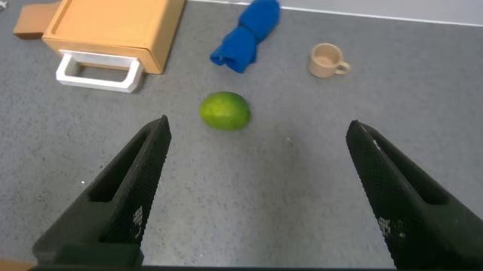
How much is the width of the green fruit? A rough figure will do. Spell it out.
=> Eighty-two millimetres
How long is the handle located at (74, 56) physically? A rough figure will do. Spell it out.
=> One hundred fifty-two millimetres
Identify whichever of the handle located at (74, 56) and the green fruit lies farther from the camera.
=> The handle
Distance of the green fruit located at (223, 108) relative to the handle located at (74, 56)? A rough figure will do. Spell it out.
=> Three hundred five millimetres
